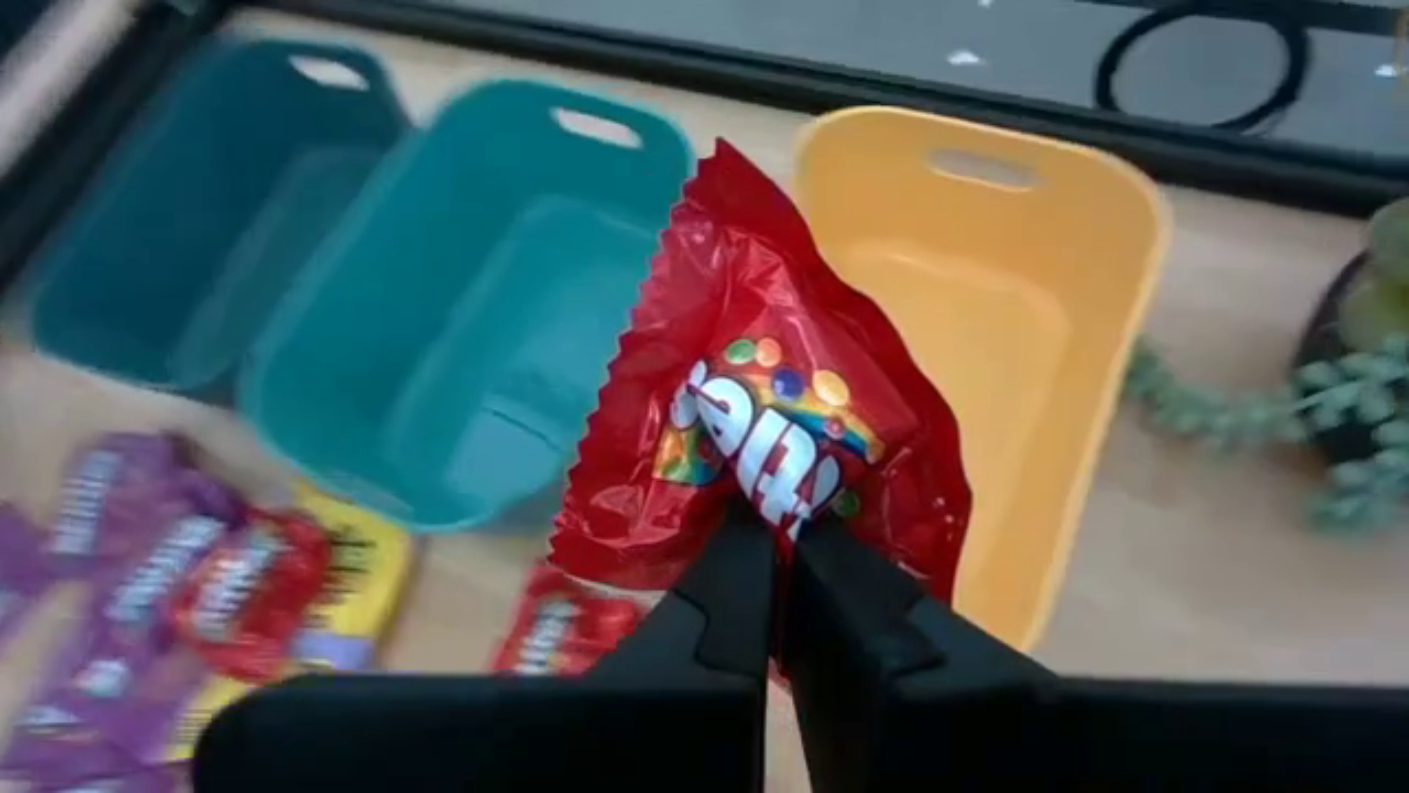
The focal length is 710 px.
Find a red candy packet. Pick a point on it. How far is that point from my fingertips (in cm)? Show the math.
Where the fingertips would meet: pixel (772, 523), depth ~ 10.9 cm
Red candy packet: pixel (771, 399), depth ~ 9.8 cm
Forward = object depth - fingertip depth = 9.8 - 10.9 = -1.1 cm
Right of the fingertips ~ -0.1 cm
Down from the fingertips ~ -1.9 cm
Total distance = sqrt(forward**2 + right**2 + down**2) = sqrt((-1.1)**2 + (-0.1)**2 + (-1.9)**2) = 2.2 cm
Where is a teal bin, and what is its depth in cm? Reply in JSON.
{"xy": [227, 186], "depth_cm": 42.8}
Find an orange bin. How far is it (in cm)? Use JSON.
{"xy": [996, 230], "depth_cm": 31.3}
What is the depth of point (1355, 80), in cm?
124.2
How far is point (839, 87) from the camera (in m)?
0.38
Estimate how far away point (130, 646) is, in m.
0.33
